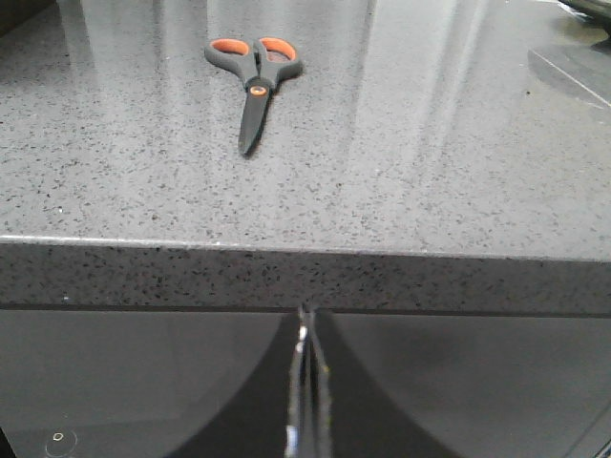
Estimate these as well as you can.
To aim the arm at the scissors seen at (x=253, y=77), jog it 0.038 m left and 0.047 m up.
Depth-wise, along the approach, the scissors seen at (x=253, y=77) lies in front of the fingers by 0.263 m.
